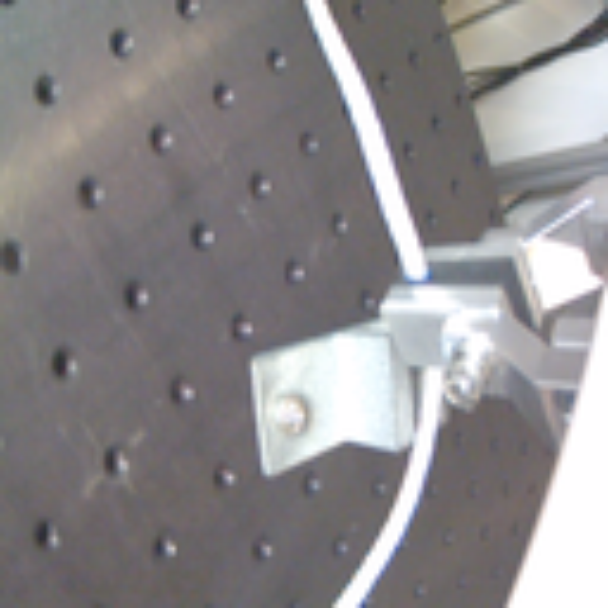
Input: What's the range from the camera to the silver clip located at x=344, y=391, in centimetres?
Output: 17.1cm
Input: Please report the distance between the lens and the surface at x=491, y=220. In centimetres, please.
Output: 24.3cm
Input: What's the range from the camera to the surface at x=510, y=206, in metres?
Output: 0.952m
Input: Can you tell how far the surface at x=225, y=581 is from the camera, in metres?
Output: 0.147m
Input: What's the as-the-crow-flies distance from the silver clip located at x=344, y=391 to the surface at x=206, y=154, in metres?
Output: 0.075m
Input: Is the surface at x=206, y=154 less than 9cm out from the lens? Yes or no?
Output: no
